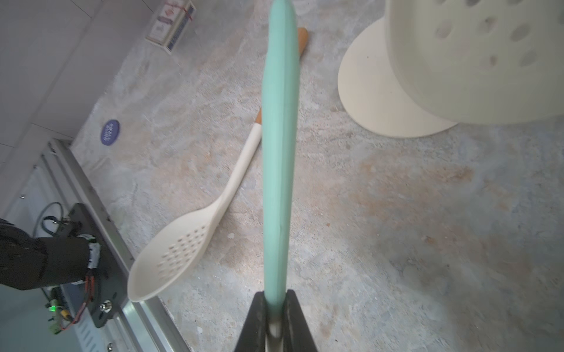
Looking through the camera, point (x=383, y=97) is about 8 inches away.
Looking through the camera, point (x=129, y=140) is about 14 inches away.
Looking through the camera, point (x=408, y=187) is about 8 inches away.
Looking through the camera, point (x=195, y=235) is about 10 inches away.
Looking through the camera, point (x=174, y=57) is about 14 inches away.
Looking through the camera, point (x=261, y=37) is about 12 inches away.
